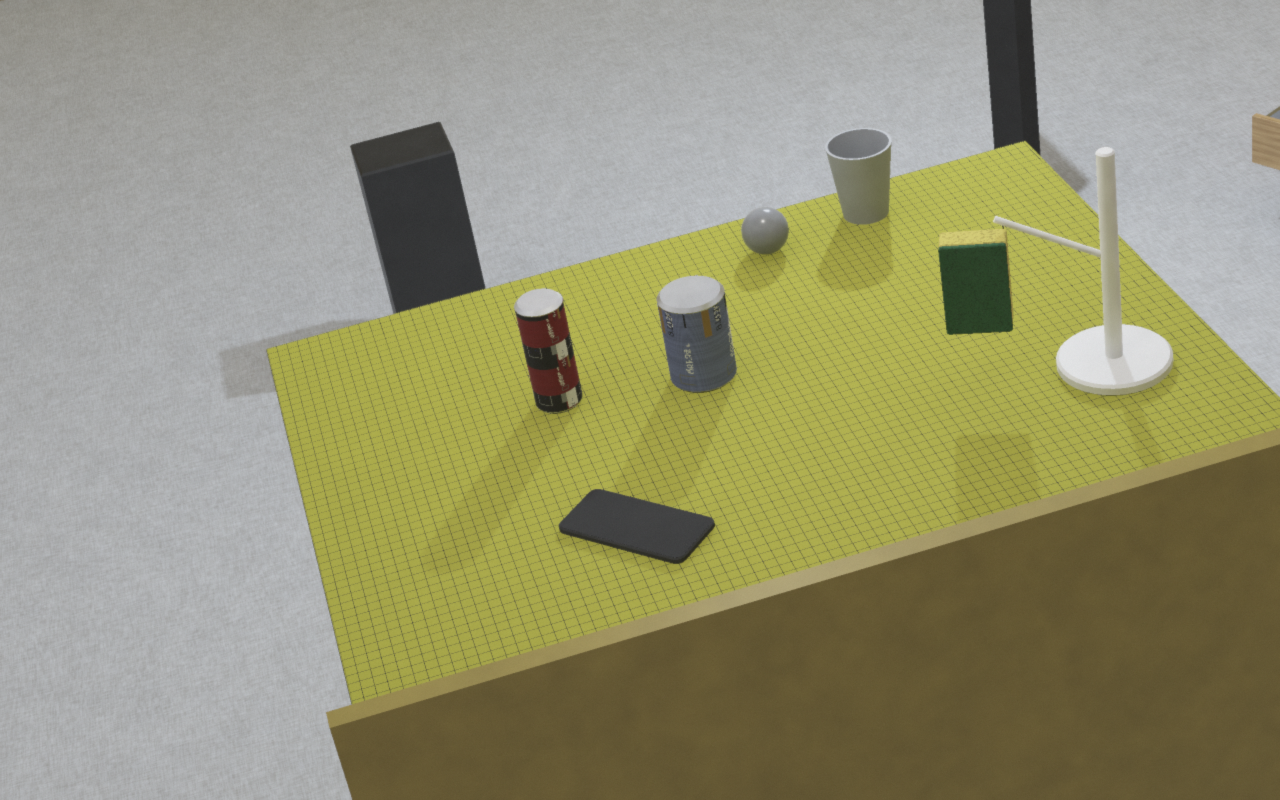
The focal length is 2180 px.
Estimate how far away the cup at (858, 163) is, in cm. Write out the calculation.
True span ≈ 11.6 cm
Endpoints: (858, 128), (858, 223)
Span in the image = 223 − 128 = 95 px
Distance = focal length × true span / span in the image = 2180 × 11.6 / 95 = 266.2 cm
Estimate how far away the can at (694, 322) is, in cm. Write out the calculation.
True span ≈ 12.5 cm
Endpoints: (687, 277), (706, 391)
Span in the image = √((706 − 687)² + (391 − 277)²) = 116 px
Distance = focal length × true span / span in the image = 2180 × 12.5 / 116 = 234.9 cm
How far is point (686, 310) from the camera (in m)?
2.33
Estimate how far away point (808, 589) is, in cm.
174.7
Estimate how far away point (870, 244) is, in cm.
259.4
